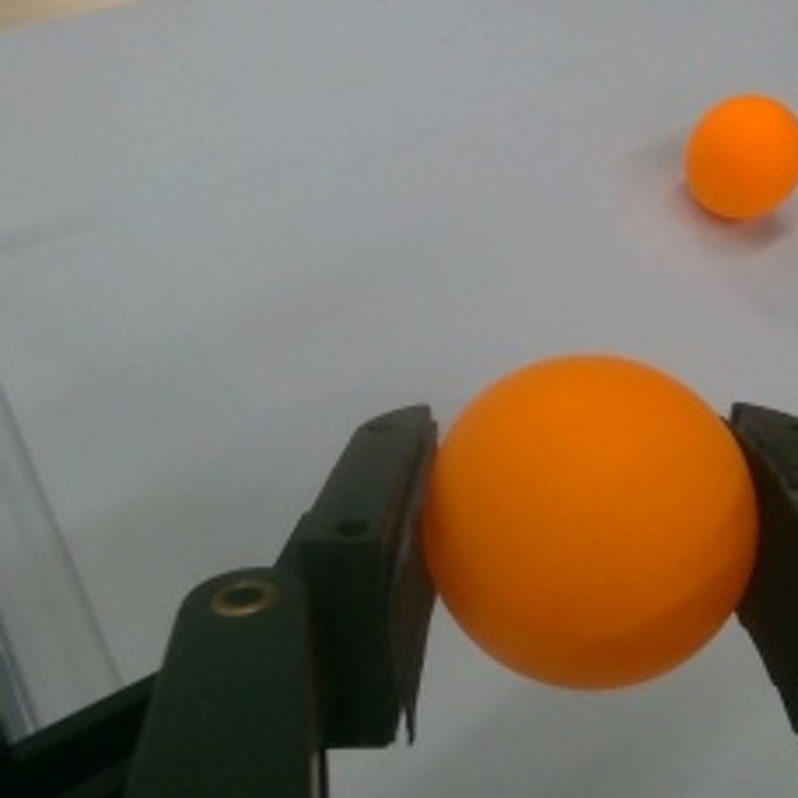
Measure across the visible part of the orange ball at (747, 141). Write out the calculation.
Actual span ≈ 3.9 cm
Opposite edges: (747, 96), (747, 218)
Apparent span = 218 - 96 = 122 px
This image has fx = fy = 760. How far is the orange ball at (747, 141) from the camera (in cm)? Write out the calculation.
Depth = focal length × actual span / apparent span = 760 × 3.9 / 122 = 24.3 cm
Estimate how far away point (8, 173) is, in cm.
24.1
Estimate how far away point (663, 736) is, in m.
0.174
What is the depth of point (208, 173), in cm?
25.2
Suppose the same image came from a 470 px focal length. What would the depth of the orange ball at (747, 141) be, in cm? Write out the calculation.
Depth = focal length × actual span / apparent span = 470 × 3.9 / 122 = 15.0 cm
